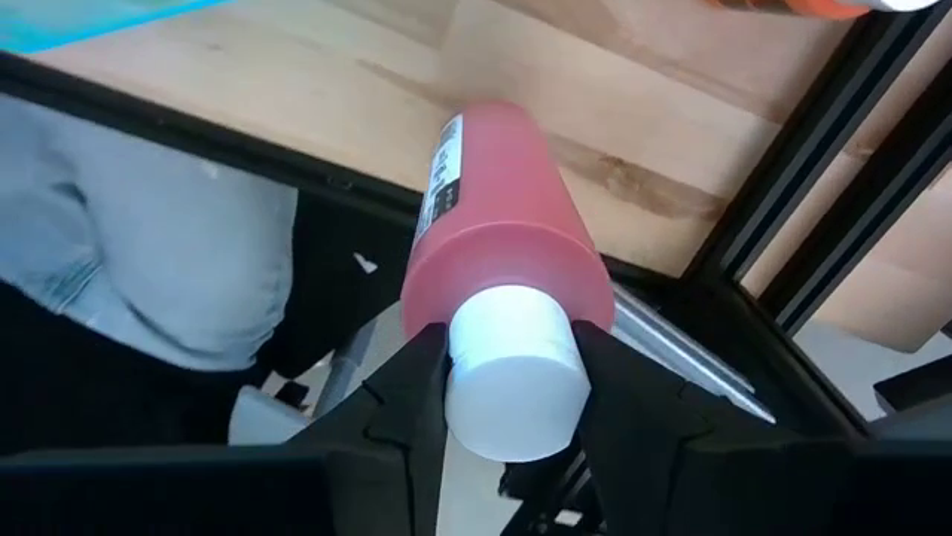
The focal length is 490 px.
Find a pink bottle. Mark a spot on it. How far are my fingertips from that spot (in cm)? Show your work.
Where the fingertips would meet: at (519, 349), depth: about 10.9 cm
Pink bottle: at (507, 276), depth: about 10.6 cm
Ahead = object depth - fingertip depth = 10.6 - 10.9 = -0.3 cm
Right of the fingertips: about -0.3 cm
Down from the fingertips: about -1.6 cm
Straight-line distance = sqrt(ahead^2 + right^2 + down^2) = sqrt((-0.3)^2 + (-0.3)^2 + (-1.6)^2) = 1.7 cm
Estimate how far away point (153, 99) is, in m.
0.228
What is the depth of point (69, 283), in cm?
41.0
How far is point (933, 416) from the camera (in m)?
0.279
